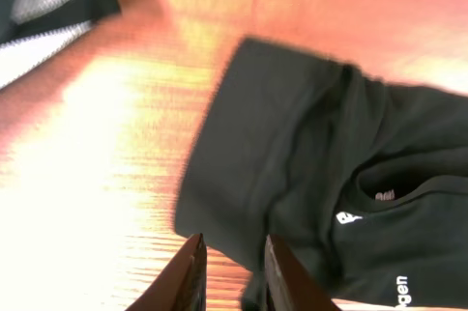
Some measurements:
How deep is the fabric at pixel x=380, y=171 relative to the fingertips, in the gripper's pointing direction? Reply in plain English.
In the gripper's forward direction, the gap from the tips to the fabric at pixel x=380, y=171 measures 6.0 inches.
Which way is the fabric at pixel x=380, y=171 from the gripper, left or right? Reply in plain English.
In the photo, the fabric at pixel x=380, y=171 is found to the right of the gripper.
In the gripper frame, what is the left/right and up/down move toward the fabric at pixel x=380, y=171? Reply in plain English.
The sideways and vertical offset from the gripper's axis to the fabric at pixel x=380, y=171 is 4.7 inches to the right and 2.7 inches down.
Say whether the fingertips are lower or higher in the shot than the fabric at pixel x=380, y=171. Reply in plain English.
The fingertips are lower in the shot.
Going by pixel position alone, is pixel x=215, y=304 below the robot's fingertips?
Yes.
